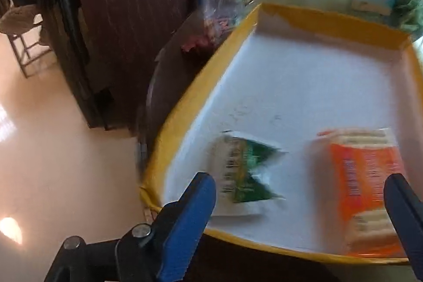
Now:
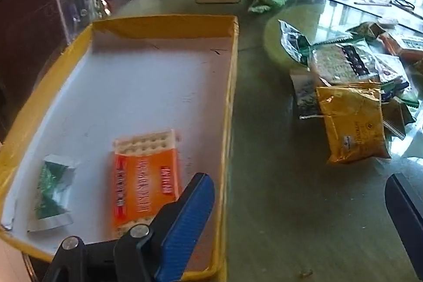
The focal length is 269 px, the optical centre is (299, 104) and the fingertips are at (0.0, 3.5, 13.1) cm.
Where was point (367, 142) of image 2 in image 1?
out of view
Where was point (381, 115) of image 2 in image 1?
out of view
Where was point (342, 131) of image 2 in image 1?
out of view
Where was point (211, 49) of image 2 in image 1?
[382, 58]
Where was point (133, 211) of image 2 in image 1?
[370, 200]
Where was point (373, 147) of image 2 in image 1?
out of view
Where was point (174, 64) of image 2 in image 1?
[351, 65]
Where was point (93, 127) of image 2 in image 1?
[285, 111]
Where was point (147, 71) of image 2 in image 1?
[326, 65]
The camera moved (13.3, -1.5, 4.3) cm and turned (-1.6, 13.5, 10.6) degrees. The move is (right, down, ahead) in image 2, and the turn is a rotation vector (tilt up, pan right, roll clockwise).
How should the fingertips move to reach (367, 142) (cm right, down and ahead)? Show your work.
Match in image 1: out of view, so can't triangulate
Depth ≈ 22.4 cm
Right of the camera = (x - centre x) * depth / focal length = (367 - 299) * 22.4 / 269 = 5.7 cm
Down from the camera = (y - centre y) * depth / focal length = (142 - 104) * 22.4 / 269 = 3.2 cm
Offset = (right, down, depth) - fingertips = (5.7, 3.2, 22.4) - (0.0, 3.5, 13.1) = (5.7, -0.3, 9.3) cm
Would closing now pinch that exact spot? no
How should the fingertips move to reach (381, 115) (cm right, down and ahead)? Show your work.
Match in image 1: out of view, so can't triangulate
Depth ≈ 23.3 cm
Right of the camera ≈ 7.3 cm
Down from the camera ≈ 1.0 cm
Offset = (right, down, depth) - fingertips = (7.3, 1.0, 23.3) - (0.0, 3.5, 13.1) = (7.3, -2.5, 10.2) cm
Would closing now pinch that exact spot? no
